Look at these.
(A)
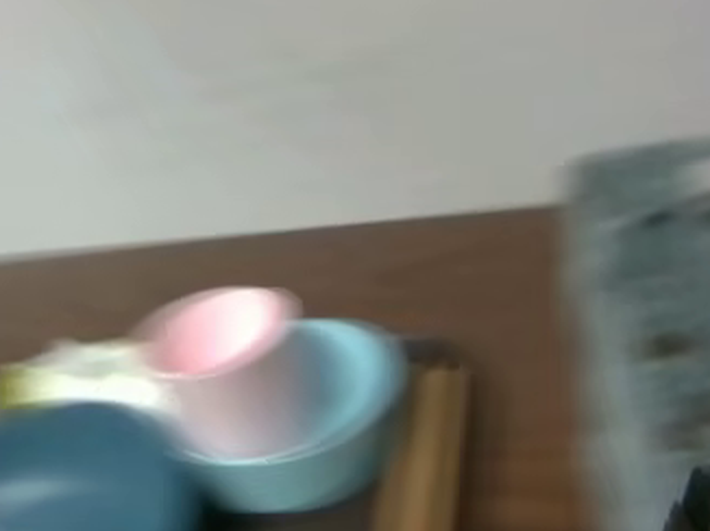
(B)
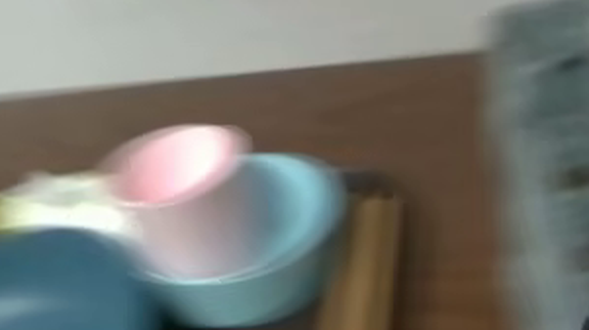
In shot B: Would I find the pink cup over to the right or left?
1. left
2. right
1. left
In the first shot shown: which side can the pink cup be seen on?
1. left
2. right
1. left
